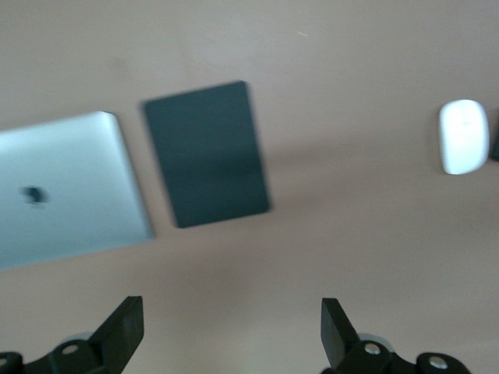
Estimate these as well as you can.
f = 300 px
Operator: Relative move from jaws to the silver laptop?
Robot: Left by 27.4 centimeters, up by 1.6 centimeters and forward by 31.1 centimeters.
